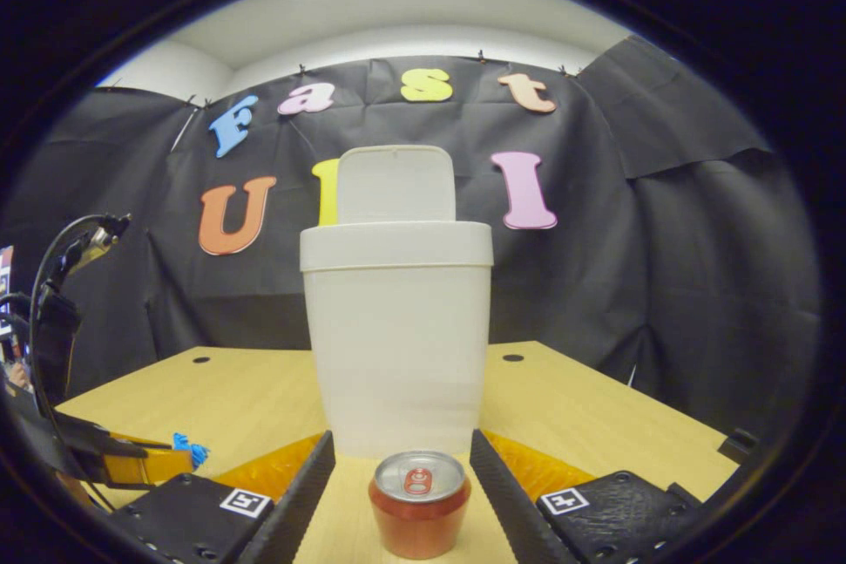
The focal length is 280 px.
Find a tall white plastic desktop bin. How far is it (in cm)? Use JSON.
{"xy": [395, 265], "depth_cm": 24.8}
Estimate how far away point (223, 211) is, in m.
0.739
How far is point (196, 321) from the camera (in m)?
0.786
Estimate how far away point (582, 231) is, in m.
0.681
